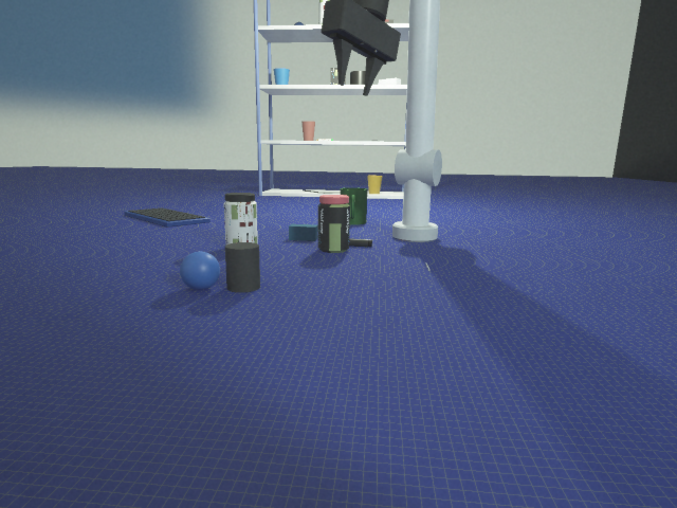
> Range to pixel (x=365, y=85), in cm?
About 66.8cm from the camera.
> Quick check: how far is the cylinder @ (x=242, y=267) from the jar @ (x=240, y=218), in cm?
Estimated: 27.3cm.
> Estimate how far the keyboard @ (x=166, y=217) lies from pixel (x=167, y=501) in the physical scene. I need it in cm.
It comes to 106.6cm.
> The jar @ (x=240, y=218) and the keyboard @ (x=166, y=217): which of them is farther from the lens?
the keyboard
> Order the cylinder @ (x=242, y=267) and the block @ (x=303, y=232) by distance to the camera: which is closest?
That would be the cylinder.
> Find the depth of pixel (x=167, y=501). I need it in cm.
It's roughly 24.1cm from the lens.
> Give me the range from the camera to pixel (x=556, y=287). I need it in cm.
It's roughly 65.6cm from the lens.
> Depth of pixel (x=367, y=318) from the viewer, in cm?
Approximately 51.9cm.
